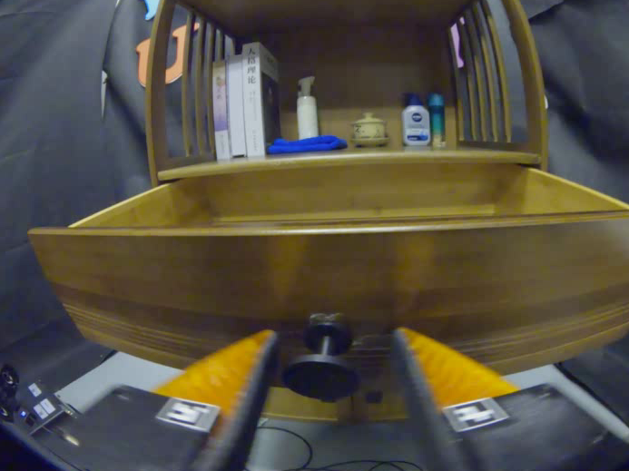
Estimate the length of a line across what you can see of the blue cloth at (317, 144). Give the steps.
Physical span ≈ 15.4 cm
Edge pixels: (268, 148), (346, 142)
Apparent span = √((346 - 268)² + (148 - 142)²) = 78 px
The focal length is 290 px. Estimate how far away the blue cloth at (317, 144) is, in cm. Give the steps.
Depth = focal length · physical span / apparent span = 290 · 15.4 / 78 = 57.3 cm
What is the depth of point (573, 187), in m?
0.20
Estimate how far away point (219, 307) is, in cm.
15.1
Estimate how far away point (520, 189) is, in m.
0.32
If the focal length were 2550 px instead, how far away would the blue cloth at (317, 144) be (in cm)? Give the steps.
Depth = focal length · physical span / apparent span = 2550 · 15.4 / 78 = 503.5 cm
